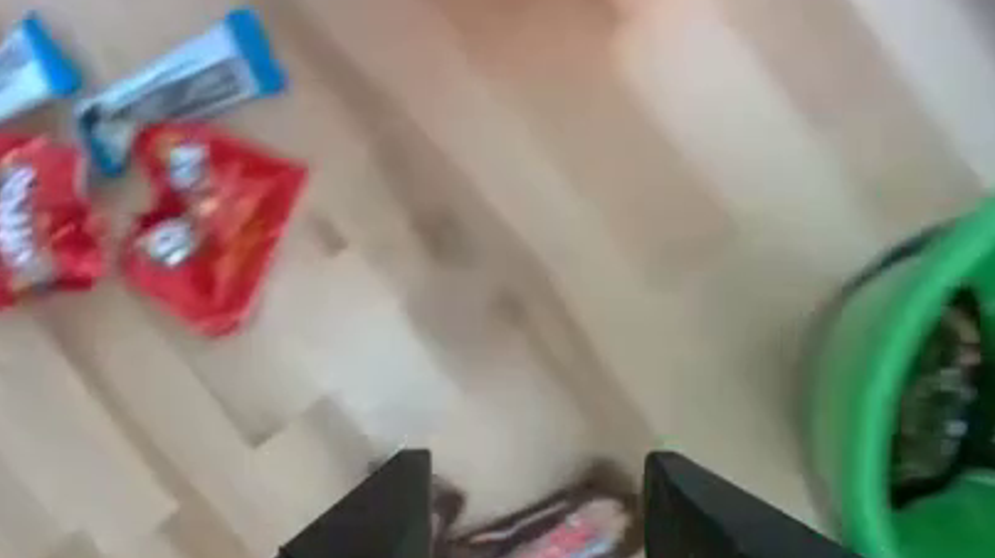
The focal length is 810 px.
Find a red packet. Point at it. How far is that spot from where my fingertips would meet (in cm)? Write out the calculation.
Where the fingertips would meet: at (561, 498), depth ≈ 10.9 cm
Red packet: at (38, 218), depth ≈ 32.9 cm
Forward = object depth − fingertip depth = 32.9 − 10.9 = 22.0 cm
Right of the fingertips ≈ -19.4 cm
Down from the fingertips ≈ -7.7 cm
Straight-line distance = √(forward² + right² + down²) = √(22.0² + (-19.4)² + (-7.7)²) = 30.3 cm
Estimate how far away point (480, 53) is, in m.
0.328
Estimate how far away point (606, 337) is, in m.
0.336
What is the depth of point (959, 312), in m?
0.300
